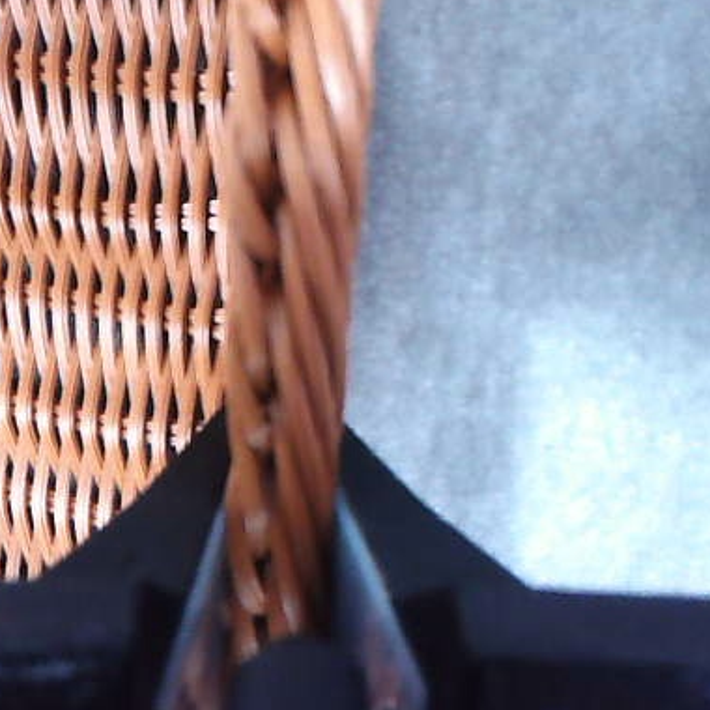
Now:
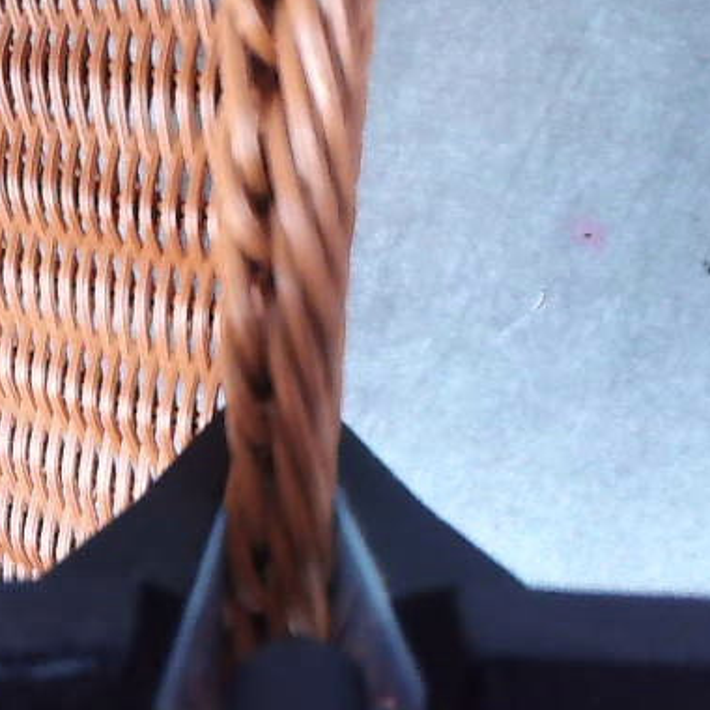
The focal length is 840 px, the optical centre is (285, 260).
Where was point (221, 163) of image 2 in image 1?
moved
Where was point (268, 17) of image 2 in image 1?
moved
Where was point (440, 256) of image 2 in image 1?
hidden
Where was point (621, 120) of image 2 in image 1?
[572, 446]
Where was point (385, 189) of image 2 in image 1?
hidden
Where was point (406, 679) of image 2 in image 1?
on the gripper
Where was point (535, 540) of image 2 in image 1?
out of view
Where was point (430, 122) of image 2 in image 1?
hidden
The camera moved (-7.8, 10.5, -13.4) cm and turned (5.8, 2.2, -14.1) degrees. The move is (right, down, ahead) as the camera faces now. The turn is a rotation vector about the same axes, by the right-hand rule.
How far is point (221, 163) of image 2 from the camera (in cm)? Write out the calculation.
In image 1: it moved, so can't triangulate
Depth ~ 9.4 cm
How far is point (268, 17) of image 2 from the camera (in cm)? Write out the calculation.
In image 1: it moved, so can't triangulate
Depth ~ 9.0 cm
